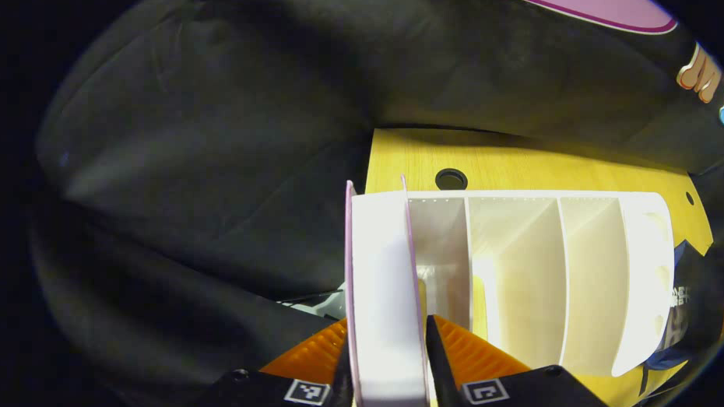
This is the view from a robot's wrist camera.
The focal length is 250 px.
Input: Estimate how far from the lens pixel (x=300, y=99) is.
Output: about 28.8 centimetres
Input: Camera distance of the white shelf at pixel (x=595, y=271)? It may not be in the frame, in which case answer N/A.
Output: about 17.1 centimetres
